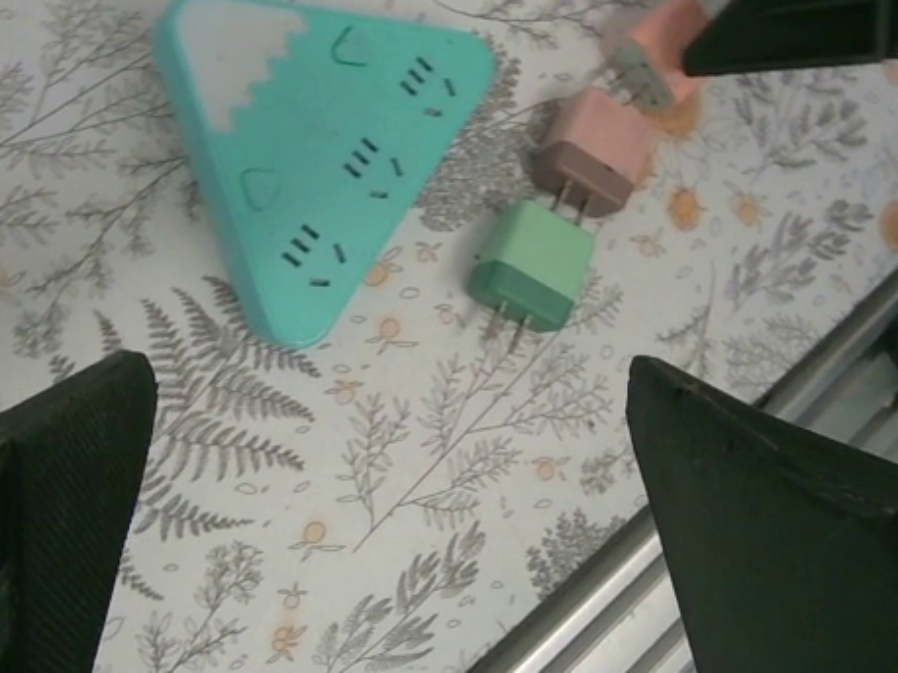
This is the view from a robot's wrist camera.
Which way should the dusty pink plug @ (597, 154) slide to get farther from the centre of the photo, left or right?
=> right
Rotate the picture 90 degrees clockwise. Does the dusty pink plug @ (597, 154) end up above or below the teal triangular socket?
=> below
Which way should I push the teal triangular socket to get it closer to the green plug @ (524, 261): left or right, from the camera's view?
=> right
